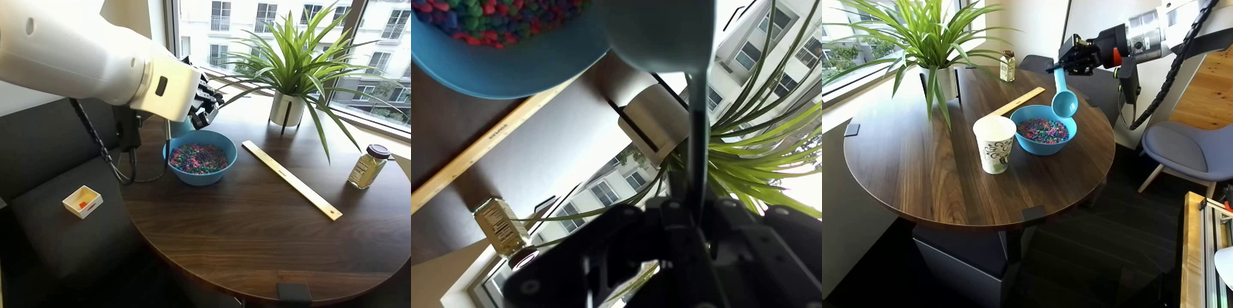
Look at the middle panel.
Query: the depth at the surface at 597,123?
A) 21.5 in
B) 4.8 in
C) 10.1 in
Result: A
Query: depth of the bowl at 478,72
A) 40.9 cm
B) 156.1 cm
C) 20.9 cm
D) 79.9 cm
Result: C
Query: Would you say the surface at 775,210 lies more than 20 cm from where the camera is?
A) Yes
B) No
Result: B
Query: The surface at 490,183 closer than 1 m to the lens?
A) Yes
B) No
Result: A
